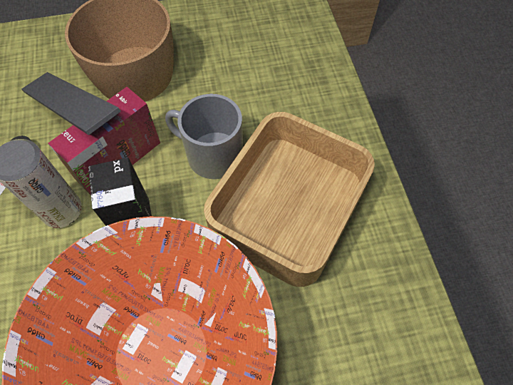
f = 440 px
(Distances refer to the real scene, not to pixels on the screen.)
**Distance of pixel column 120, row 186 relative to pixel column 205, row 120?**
17.7 cm

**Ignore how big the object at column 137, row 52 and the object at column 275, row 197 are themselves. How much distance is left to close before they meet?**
17.0 cm

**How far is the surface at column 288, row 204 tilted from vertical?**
90 degrees

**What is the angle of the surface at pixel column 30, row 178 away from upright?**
0 degrees

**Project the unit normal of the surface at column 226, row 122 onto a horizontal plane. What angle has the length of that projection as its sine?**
90 degrees

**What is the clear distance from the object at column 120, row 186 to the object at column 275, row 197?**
6.9 cm

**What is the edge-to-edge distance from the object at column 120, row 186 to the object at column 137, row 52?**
15.4 cm

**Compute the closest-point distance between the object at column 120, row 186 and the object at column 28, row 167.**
4.3 cm

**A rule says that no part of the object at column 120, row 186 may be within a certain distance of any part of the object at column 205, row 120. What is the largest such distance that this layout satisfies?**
7.1 cm

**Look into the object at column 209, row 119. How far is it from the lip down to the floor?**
8.0 cm

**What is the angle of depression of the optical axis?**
62 degrees

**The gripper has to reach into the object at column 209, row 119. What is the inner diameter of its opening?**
7.2 cm

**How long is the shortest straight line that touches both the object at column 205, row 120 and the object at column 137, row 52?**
7.2 cm

